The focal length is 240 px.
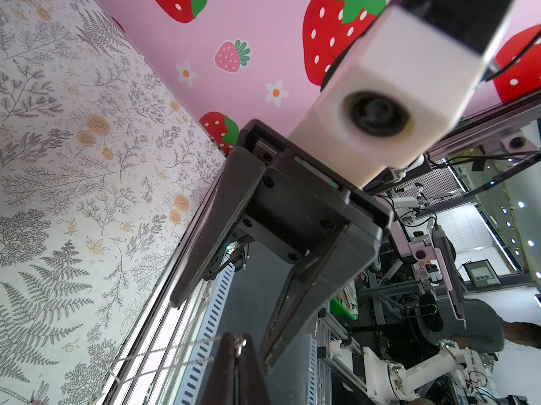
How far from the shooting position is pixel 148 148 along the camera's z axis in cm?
47.4

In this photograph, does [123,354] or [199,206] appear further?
[199,206]

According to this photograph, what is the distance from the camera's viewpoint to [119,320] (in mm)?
320

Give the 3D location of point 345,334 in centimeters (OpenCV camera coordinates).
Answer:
(25.2, 42.7, 84.0)

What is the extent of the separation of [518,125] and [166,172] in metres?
0.78

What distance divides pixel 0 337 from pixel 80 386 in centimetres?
10.6

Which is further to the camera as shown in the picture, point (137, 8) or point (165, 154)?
point (137, 8)

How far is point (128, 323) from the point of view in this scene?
0.33m

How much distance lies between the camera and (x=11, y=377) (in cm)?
21.8

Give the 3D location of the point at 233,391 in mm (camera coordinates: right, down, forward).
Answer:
(-11, 51, 65)

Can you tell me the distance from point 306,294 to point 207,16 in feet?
2.10

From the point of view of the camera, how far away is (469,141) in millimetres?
632

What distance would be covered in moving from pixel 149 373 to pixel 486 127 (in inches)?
32.89

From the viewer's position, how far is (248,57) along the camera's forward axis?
59.3 cm

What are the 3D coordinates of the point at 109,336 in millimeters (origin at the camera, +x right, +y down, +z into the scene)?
(-228, 178, 304)

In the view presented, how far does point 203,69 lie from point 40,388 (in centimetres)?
66.1

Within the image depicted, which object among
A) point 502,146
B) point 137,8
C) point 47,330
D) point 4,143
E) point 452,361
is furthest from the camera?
point 452,361

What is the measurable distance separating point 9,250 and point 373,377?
995mm

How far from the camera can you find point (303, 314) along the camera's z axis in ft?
0.42

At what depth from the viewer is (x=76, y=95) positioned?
38.8cm

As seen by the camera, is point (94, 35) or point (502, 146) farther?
point (502, 146)

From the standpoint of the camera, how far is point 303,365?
24.13 inches

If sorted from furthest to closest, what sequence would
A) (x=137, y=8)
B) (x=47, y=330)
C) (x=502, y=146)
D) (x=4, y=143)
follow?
(x=502, y=146), (x=137, y=8), (x=4, y=143), (x=47, y=330)
